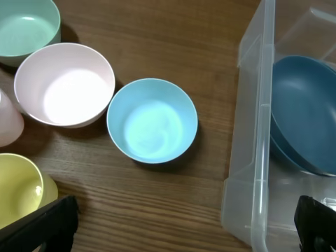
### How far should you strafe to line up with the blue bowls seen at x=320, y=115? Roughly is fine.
Roughly 23 cm right for the blue bowls seen at x=320, y=115.

